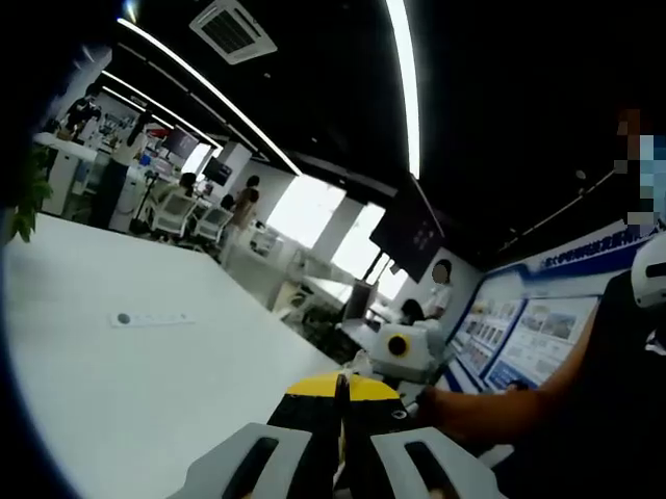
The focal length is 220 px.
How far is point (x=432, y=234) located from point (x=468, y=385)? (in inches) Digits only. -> 78.6
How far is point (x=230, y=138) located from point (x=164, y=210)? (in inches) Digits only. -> 176.4
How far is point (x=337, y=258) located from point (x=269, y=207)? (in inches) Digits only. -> 93.6
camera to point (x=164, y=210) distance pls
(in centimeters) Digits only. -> 178.1
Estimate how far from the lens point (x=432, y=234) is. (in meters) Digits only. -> 1.129
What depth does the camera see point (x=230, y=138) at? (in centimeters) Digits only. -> 476.9
